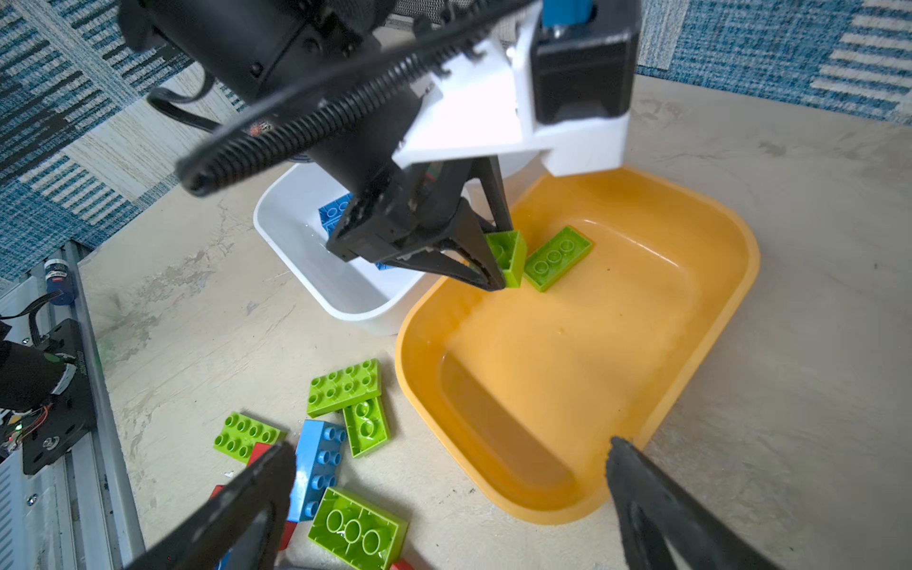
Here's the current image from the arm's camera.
- If the gripper must avoid moving toward the blue brick seen at (324, 436), should it shift left or right in the camera image? Return JSON.
- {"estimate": "right"}
- If a box is put right beside the blue brick seen at (324, 436) on its left-hand side in the picture, is it horizontally closer to the green brick seen at (555, 258) than the blue brick seen at (324, 436) is? Return JSON.
- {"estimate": "no"}
